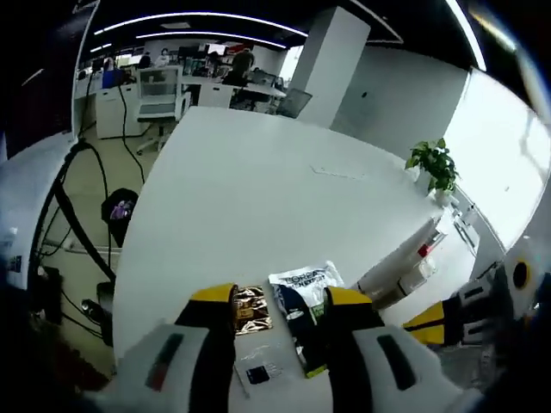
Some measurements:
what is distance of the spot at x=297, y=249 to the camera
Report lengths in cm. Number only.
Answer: 30.3
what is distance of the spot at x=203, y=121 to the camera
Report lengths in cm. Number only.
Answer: 63.0
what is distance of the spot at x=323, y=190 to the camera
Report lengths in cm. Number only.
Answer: 47.2
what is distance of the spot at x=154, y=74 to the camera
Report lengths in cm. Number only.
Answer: 98.8
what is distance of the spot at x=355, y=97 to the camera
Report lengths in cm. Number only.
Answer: 297.0
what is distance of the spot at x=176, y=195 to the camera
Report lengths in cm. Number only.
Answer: 30.8
